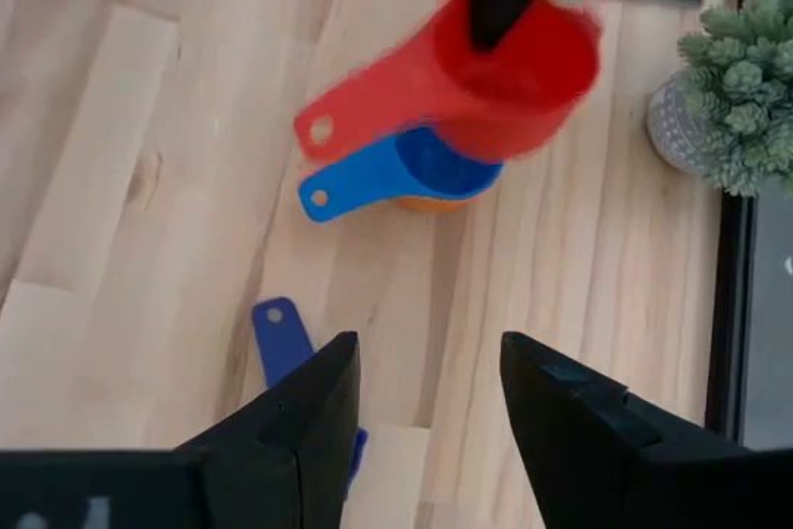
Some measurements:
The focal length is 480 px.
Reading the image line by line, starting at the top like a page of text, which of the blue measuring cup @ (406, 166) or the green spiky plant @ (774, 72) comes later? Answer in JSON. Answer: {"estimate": "the blue measuring cup"}
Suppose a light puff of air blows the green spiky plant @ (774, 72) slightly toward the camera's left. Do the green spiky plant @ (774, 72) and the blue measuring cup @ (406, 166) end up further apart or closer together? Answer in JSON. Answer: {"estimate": "closer together"}
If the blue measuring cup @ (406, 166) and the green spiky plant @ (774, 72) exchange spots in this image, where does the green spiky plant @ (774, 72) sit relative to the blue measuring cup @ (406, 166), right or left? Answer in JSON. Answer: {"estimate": "left"}
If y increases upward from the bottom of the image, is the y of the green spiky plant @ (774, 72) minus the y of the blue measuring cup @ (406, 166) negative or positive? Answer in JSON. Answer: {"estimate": "positive"}
